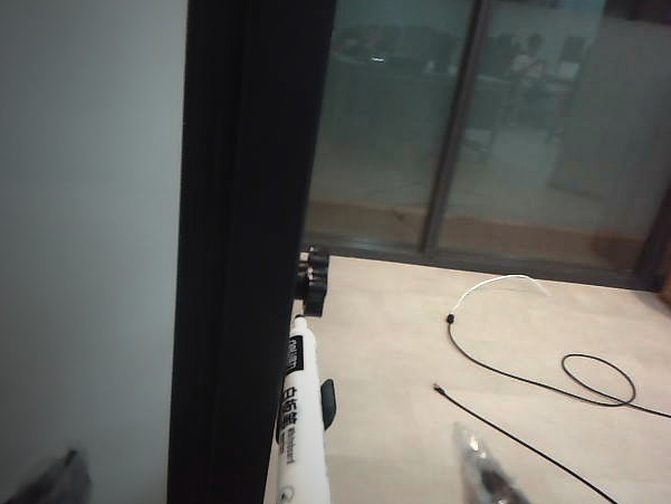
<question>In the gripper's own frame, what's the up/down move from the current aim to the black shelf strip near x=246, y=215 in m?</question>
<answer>up: 0.02m</answer>
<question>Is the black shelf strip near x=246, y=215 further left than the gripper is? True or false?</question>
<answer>true</answer>
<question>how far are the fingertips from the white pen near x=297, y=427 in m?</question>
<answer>0.07m</answer>
